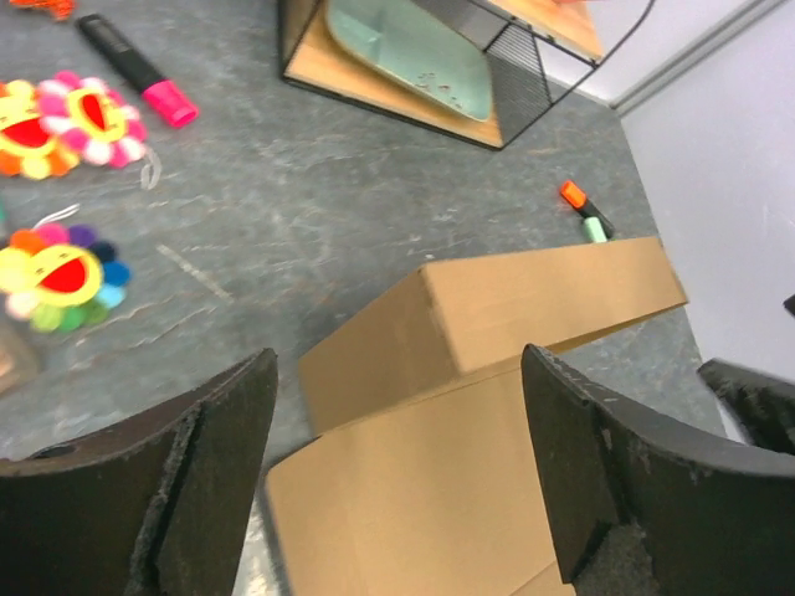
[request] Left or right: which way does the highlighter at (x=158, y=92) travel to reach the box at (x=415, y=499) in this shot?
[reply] right
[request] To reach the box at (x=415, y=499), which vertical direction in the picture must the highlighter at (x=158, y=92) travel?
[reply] down
